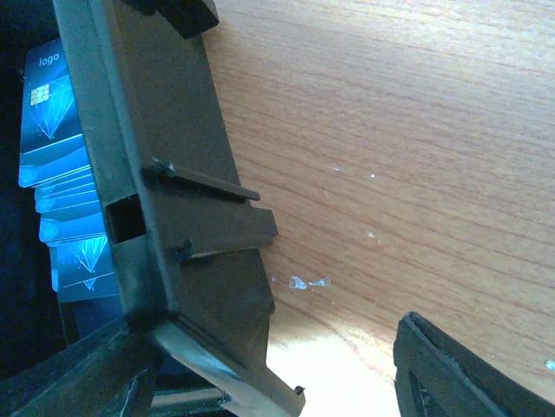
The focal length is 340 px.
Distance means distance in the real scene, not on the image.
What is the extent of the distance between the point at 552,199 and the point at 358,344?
77mm

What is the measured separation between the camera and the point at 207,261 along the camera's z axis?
0.086 metres

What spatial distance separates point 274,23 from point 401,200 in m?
0.086

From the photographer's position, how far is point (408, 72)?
11.9 centimetres

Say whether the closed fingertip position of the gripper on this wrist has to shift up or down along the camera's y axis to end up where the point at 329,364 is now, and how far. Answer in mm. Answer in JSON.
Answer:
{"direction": "down", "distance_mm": 23}

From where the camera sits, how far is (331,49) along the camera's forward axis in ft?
0.419

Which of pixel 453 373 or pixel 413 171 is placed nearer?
pixel 453 373

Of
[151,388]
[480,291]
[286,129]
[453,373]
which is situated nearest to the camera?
[453,373]

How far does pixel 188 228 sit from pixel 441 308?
0.286 ft

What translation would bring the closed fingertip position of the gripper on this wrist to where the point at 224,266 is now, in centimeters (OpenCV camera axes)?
(-1.6, -1.6, -0.1)

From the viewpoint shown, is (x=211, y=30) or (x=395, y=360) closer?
(x=395, y=360)

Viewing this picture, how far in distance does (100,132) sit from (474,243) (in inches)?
4.40

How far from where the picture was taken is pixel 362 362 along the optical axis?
0.384ft

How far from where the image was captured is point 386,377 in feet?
0.376

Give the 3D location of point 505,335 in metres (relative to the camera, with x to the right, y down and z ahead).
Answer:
(0.072, 0.040, 0.105)

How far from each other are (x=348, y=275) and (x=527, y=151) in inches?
2.77

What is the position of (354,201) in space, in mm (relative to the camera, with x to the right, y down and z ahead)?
(28, -2, 122)

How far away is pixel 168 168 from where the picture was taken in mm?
72

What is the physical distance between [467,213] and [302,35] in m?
0.089

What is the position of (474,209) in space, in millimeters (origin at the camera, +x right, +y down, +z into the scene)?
(65, 1, 110)

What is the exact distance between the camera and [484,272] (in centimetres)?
10.8

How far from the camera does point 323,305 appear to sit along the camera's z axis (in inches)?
4.82

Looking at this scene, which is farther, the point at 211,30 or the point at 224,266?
the point at 211,30

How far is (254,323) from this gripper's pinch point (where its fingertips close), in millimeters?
11

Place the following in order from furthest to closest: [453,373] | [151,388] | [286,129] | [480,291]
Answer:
[286,129], [480,291], [151,388], [453,373]

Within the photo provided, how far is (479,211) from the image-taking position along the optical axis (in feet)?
0.360

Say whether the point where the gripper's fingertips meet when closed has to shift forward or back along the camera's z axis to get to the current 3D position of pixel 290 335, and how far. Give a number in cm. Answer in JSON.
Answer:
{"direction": "forward", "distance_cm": 3.0}
